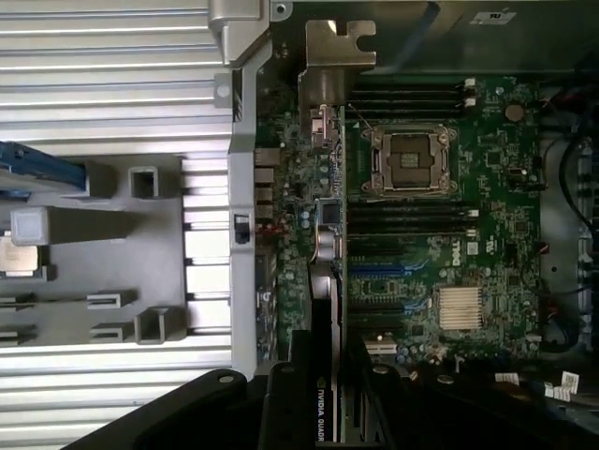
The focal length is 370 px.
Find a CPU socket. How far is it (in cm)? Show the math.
Pixel: (410, 154)
Endpoints: (371, 159), (448, 161)
Span in the image = √((448 − 371)² + (161 − 159)²) = 77 px
Real span ≈ 8.1 cm
Distance = focal length × real span / span in the image = 370 × 8.1 / 77 = 38.9 cm
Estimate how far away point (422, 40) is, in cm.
32.2
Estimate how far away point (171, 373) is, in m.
0.418
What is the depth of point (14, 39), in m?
0.408
